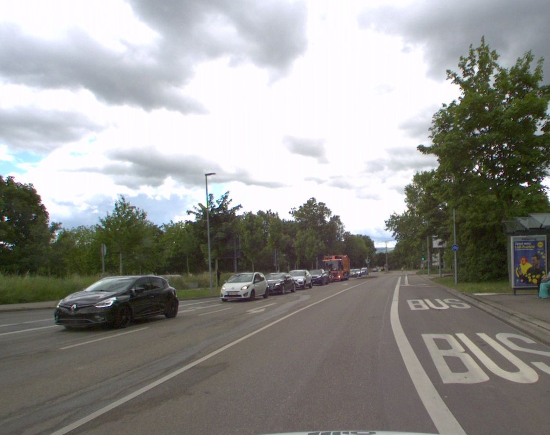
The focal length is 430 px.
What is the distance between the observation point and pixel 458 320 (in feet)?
34.3

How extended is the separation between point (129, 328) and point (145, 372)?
5.26 metres

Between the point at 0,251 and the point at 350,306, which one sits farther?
the point at 0,251

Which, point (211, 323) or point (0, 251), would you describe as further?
point (0, 251)

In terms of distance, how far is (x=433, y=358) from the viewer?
6314 mm

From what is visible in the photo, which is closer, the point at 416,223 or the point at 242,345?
the point at 242,345

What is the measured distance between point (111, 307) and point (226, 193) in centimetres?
2077

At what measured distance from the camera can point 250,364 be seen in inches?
260

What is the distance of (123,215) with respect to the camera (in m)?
32.1

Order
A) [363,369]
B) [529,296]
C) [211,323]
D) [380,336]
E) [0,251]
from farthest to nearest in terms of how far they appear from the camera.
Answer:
1. [0,251]
2. [529,296]
3. [211,323]
4. [380,336]
5. [363,369]

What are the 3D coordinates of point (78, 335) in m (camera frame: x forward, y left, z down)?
(10.52, 4.49, 2.77)

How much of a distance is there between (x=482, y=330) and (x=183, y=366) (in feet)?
20.8

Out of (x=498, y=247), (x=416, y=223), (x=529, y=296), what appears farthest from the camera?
(x=416, y=223)

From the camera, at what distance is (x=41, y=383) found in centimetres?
602

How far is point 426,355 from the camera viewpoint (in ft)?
21.9

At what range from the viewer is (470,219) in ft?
80.7

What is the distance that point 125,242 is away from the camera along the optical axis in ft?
109

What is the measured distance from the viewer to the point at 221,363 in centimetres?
676

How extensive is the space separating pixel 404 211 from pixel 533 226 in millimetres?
62205

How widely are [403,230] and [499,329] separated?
2481 inches

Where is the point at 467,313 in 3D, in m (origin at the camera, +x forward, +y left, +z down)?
(11.56, -5.65, 2.74)

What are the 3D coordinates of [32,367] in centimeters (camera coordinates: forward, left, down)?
(704, 370, 232)

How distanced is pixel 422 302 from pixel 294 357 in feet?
32.5
